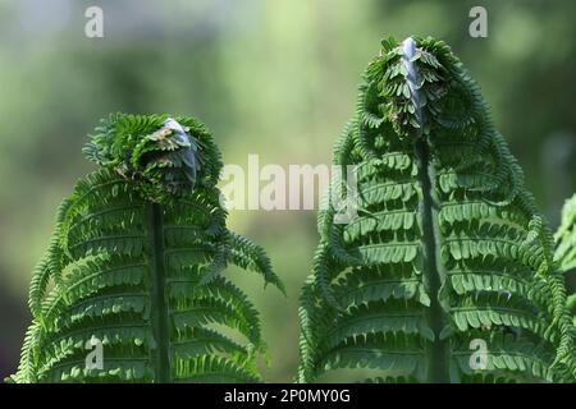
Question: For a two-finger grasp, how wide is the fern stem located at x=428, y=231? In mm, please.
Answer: 7

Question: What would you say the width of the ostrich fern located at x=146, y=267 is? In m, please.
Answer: 0.11

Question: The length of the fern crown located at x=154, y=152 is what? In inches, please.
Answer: 2

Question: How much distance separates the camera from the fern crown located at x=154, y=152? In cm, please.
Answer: 53

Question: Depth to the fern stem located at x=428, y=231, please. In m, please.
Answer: 0.56

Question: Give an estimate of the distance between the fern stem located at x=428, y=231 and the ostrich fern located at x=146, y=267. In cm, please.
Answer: 12

